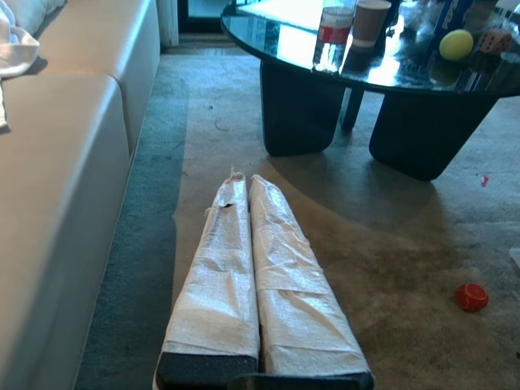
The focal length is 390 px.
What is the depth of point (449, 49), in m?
0.895
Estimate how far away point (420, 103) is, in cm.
114.9
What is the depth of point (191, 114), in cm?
160.3
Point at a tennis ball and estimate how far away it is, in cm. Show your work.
Pixel: (457, 44)
Edges: (449, 32), (462, 58)
Size in the image = √((462 − 449)² + (58 − 32)²) = 29 px
Real size ≈ 6.7 cm
Distance = focal length × real size / size in the image = 390 × 6.7 / 29 = 90.1 cm
